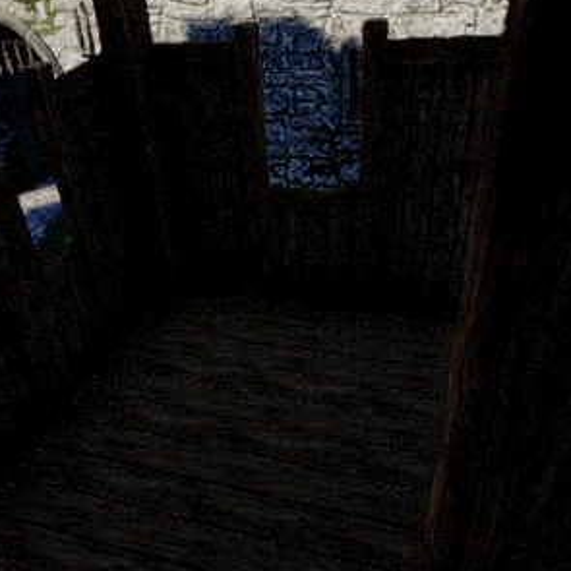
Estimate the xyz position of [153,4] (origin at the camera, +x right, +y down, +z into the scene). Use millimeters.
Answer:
(-3897, -7848, 19314)

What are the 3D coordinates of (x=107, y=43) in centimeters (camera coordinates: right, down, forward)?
(-133, -172, 483)

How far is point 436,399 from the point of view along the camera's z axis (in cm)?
451

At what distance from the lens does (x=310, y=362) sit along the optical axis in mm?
4956

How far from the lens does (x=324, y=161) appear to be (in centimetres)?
2008

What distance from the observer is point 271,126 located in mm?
20046

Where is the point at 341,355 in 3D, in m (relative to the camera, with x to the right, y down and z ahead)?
(0.44, 0.60, 5.04)

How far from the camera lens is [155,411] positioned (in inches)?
179

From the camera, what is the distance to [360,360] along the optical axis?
4945mm

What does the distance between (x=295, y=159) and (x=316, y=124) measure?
4.19ft

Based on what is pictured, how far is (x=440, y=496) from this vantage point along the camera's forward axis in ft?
2.68

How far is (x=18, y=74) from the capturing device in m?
24.8

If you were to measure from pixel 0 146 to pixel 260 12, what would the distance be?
13.0 m

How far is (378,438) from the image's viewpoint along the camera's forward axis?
165 inches

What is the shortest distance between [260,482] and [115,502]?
3.17 ft
